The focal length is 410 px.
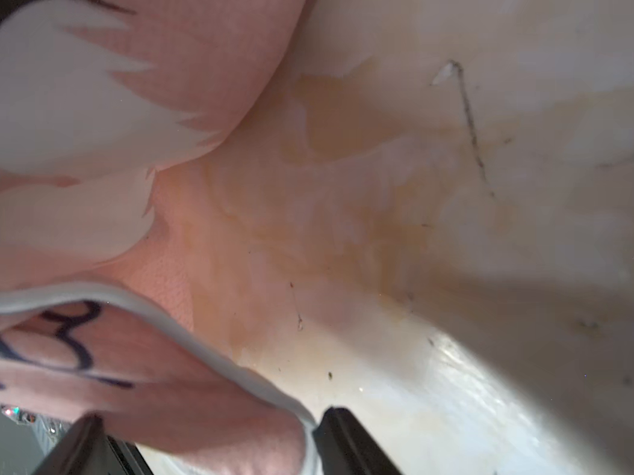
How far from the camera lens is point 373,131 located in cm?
13.0

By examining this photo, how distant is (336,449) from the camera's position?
0.088 m

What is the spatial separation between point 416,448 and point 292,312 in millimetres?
54

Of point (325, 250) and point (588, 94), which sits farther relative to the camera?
point (325, 250)

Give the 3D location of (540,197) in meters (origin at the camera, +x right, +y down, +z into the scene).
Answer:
(0.050, -0.009, 0.111)

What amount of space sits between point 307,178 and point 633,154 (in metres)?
0.080

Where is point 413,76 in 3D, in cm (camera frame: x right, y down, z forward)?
(2.5, -4.2, 12.0)

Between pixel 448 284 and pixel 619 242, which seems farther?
pixel 448 284

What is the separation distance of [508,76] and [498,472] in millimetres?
95

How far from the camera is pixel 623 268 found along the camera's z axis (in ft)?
0.346

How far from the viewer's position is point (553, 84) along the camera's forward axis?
106 mm

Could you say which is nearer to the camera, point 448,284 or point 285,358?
point 448,284

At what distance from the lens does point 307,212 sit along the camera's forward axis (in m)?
0.147

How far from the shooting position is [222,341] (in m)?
0.181

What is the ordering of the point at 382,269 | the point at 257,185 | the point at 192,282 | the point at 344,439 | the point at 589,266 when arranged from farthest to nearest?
the point at 192,282, the point at 257,185, the point at 382,269, the point at 589,266, the point at 344,439

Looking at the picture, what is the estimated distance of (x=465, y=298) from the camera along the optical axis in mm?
123

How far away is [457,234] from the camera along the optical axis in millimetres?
122

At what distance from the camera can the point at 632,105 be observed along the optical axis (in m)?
0.100

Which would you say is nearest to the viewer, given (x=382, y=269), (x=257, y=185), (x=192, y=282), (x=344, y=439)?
(x=344, y=439)

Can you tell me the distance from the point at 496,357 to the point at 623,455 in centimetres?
2.8

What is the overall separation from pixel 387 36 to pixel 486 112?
3.4cm

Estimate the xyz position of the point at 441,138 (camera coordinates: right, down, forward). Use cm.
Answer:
(3.1, -2.5, 12.0)

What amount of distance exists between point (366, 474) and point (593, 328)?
0.210 ft
